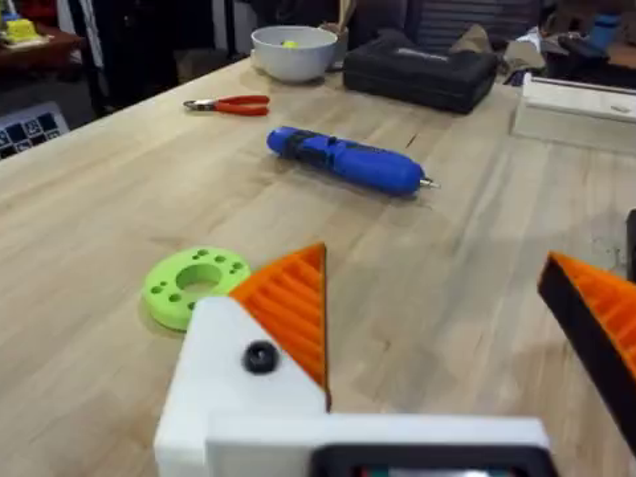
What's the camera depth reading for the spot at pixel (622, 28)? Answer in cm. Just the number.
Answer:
179.6
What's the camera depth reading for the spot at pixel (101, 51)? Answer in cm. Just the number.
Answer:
225.7
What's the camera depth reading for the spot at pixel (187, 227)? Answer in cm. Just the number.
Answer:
49.6
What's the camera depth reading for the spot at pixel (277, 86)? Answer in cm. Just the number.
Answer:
85.6
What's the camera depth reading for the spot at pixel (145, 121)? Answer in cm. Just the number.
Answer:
71.7
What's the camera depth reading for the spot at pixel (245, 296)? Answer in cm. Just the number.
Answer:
16.4
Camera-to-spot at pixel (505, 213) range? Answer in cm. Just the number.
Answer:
53.8
